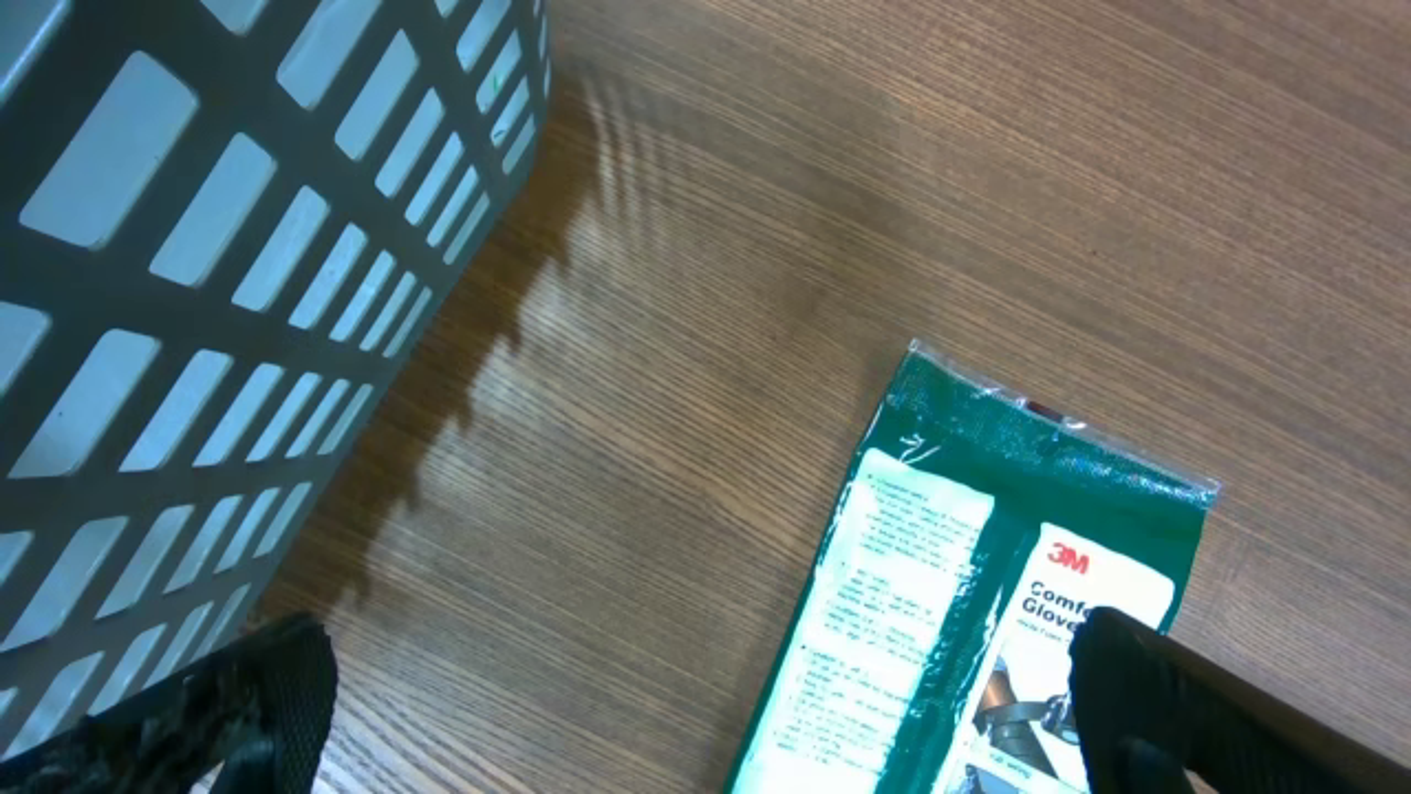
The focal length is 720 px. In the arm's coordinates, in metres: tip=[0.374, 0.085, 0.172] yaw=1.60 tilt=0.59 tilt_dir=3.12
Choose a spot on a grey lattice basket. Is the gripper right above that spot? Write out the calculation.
Grey lattice basket: at (267, 151)
Spot straight below the gripper: (688, 550)
Offset right in the picture ≈ -0.075 m
Offset up in the picture ≈ 0.078 m
Picture right, in the arm's axes = (cos(yaw), sin(yaw)) = (cos(1.60), sin(1.60)) = (-0.029, 1.000)
Picture up, in the arm's axes = (-sin(yaw), cos(yaw)) = (-1.000, -0.029)
Move = offset right × picture right + offset up × picture up = -0.075 × (-0.029, 1.000) + 0.078 × (-1.000, -0.029) = (-0.076, -0.077) m
New position = tip + move = (0.374, 0.085) + (-0.076, -0.077) = (0.298, 0.008) m
Length of the move = √((-0.076)² + (-0.077)²) = 0.108 m
Lined up (within 0.02 m)? 0.108 ≥ 0.02, so no
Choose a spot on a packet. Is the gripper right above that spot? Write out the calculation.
Packet: at (1010, 526)
Spot straight below the gripper: (688, 550)
Offset right in the picture ≈ 0.120 m
Offset up in the picture ≈ 0.010 m
Picture right, in the arm's axes = (cos(yaw), sin(yaw)) = (cos(1.60), sin(1.60)) = (-0.029, 1.000)
Picture up, in the arm's axes = (-sin(yaw), cos(yaw)) = (-1.000, -0.029)
Move = offset right × picture right + offset up × picture up = 0.120 × (-0.029, 1.000) + 0.010 × (-1.000, -0.029) = (-0.013, 0.120) m
New position = tip + move = (0.374, 0.085) + (-0.013, 0.120) = (0.361, 0.205) m
Length of the move = √((-0.013)² + 0.120²) = 0.121 m
Lined up (within 0.02 m)? 0.121 ≥ 0.02, so no
